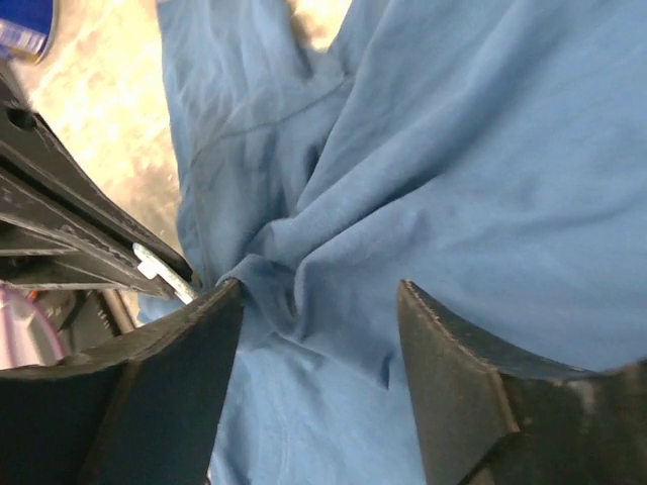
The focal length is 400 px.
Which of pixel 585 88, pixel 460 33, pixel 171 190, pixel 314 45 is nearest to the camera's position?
pixel 585 88

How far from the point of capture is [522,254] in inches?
7.02

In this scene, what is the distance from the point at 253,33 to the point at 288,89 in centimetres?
5.7

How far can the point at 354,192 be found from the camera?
0.642 ft

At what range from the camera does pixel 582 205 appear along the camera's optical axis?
0.166m

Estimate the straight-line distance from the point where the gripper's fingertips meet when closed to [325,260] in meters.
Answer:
0.056

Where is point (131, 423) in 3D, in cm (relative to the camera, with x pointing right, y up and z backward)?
(-3.6, -3.3, -7.1)

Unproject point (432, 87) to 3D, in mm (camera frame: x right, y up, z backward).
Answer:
(49, 75, -193)

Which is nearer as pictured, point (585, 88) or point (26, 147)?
point (26, 147)

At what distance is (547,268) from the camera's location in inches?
6.81

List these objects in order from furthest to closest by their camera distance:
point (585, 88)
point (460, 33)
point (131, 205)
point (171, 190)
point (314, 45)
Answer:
point (131, 205) → point (171, 190) → point (314, 45) → point (460, 33) → point (585, 88)

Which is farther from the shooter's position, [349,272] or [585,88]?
[349,272]

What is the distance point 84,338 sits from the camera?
0.378m

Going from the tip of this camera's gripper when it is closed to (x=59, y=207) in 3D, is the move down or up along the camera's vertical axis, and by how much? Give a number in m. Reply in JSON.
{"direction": "up", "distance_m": 0.031}

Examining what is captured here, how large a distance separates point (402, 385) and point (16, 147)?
0.197 metres

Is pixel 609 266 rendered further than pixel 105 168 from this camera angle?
No

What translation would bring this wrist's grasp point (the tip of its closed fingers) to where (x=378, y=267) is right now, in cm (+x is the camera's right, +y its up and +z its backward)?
(2.9, 0.5, -5.4)

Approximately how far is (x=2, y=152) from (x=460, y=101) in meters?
0.176

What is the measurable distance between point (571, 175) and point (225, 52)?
0.227m

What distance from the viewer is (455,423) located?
8.1 cm

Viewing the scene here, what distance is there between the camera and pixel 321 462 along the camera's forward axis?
234 mm

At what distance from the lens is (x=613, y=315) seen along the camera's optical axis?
0.158 m

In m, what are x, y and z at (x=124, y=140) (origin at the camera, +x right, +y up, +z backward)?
(-0.180, 0.087, -0.344)

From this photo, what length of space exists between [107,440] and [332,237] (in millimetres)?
150

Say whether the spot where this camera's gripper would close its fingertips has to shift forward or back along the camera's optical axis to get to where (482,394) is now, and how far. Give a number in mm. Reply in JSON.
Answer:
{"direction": "back", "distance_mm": 84}

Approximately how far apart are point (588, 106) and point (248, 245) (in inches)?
7.14

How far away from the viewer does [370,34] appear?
217mm
